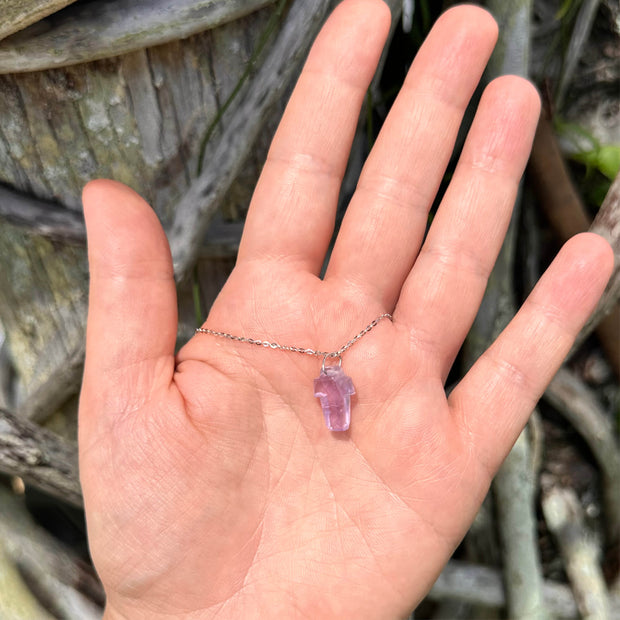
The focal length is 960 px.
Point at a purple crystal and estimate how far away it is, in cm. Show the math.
Position in the image: (335, 397)
Edge pixels: (330, 366), (340, 430)
Apparent size = √((340 - 330)² + (430 - 366)²) = 65 px
True size ≈ 1.8 cm
Distance = focal length · true size / apparent size = 960 · 1.8 / 65 = 26.6 cm
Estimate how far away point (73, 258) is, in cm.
31.3
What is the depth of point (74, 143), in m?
0.283
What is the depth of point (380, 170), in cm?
28.3
